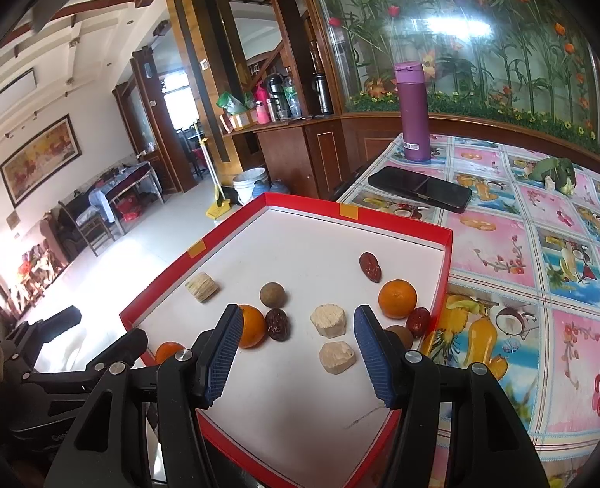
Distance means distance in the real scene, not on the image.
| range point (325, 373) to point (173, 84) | 4.44m |
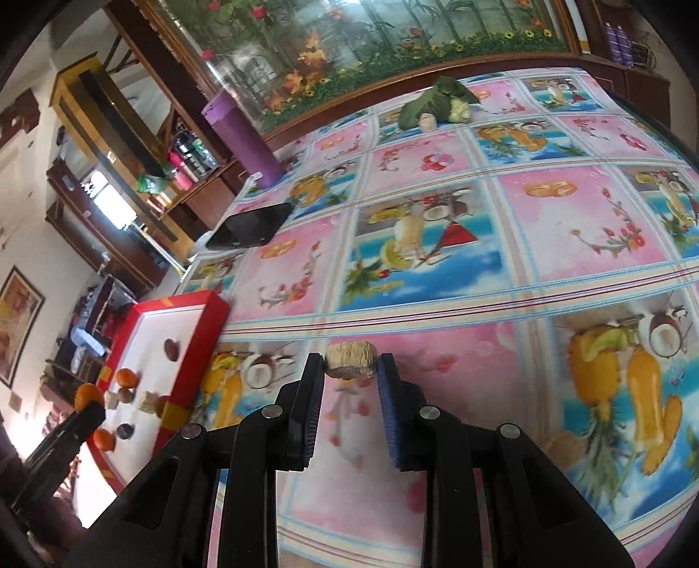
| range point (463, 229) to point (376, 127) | 0.34m |
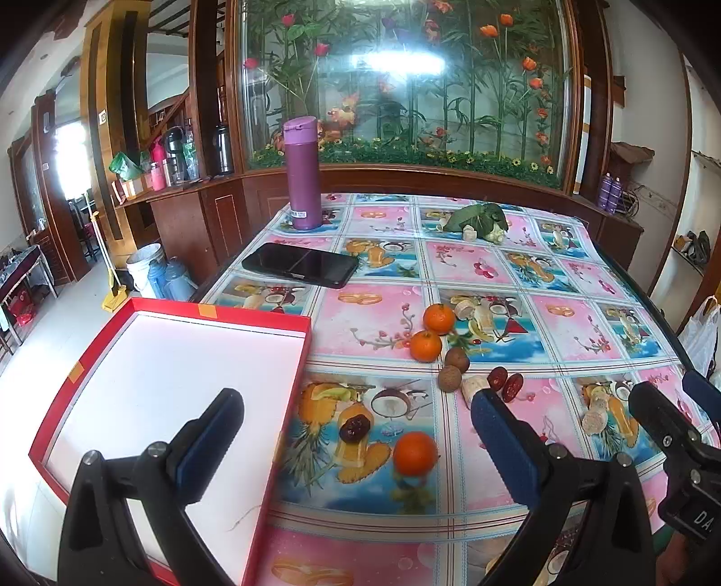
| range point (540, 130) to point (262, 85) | 1.49m |
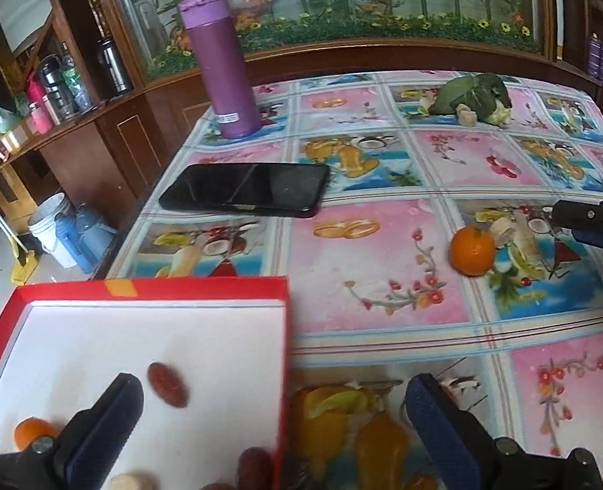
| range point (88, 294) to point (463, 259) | 0.28m |
